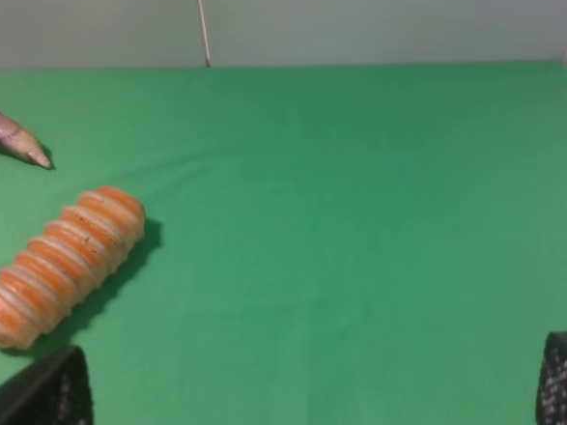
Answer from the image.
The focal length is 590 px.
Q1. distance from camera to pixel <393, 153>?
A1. 22.4in.

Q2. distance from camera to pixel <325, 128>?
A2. 23.5in.

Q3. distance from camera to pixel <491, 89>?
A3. 25.4in.

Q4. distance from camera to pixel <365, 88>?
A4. 25.4in.

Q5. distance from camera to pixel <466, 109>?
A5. 24.4in.

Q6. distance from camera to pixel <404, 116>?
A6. 24.0in.

